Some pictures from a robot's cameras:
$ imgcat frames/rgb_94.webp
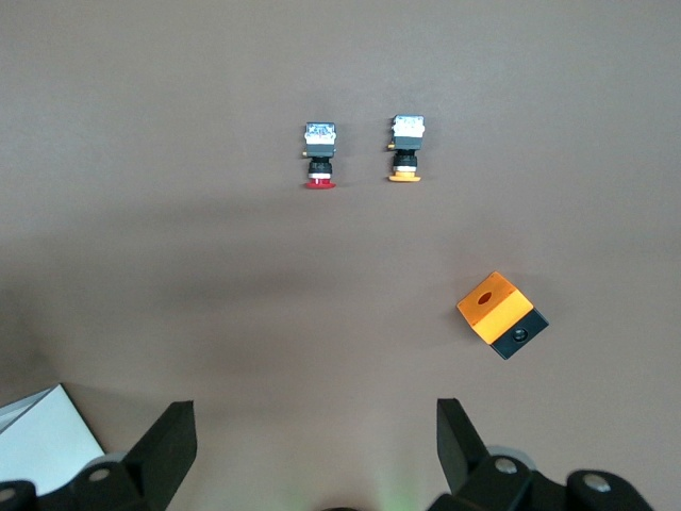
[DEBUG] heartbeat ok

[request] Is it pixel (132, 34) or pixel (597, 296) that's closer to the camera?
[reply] pixel (132, 34)
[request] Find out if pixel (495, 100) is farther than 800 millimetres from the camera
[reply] No.
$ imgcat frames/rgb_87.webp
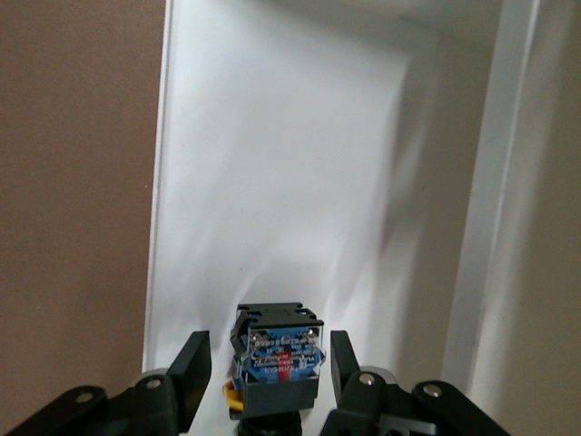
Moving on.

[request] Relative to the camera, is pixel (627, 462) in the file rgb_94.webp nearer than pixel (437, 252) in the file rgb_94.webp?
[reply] No.
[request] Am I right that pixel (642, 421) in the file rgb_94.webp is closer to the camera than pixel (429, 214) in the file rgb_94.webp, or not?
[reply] No.
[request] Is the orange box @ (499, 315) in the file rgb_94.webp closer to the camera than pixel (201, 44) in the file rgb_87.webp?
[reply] No.
